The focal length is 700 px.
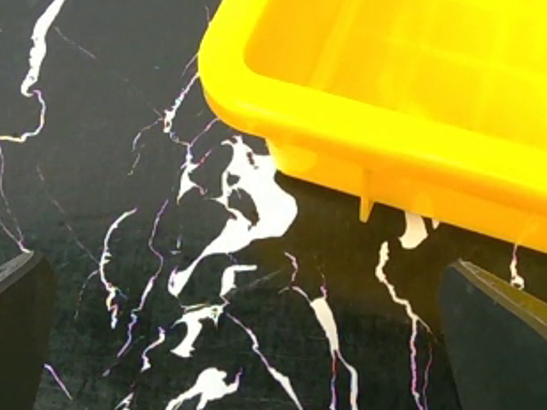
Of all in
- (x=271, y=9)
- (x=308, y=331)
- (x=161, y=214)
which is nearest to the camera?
(x=271, y=9)

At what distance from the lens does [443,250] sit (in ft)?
0.709

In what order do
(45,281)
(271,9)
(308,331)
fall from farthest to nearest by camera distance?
(308,331) > (271,9) > (45,281)

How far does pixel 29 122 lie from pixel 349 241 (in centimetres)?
12.4

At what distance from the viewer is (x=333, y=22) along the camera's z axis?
0.245 m

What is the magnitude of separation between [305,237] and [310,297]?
20mm

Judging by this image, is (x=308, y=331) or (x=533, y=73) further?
(x=533, y=73)

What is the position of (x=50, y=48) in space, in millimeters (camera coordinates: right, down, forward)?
(-86, -61, 263)

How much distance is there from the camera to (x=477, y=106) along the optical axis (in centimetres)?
23.3

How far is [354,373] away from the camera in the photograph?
201 mm

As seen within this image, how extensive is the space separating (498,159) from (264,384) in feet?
0.306

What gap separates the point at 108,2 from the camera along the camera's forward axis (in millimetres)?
270

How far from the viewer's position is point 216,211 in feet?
0.746

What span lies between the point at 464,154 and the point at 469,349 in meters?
0.047

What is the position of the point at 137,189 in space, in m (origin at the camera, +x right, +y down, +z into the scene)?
(-0.046, -0.005, 0.233)

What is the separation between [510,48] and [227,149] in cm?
10.4

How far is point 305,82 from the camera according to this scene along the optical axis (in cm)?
23.2

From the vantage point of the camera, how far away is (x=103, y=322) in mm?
214

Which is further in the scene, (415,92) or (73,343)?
(415,92)

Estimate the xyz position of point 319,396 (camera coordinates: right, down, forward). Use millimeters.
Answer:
(13, 55, 199)

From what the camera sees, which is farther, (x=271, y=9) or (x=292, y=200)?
(x=292, y=200)

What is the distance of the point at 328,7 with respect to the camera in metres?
0.234

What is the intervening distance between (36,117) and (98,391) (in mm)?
104
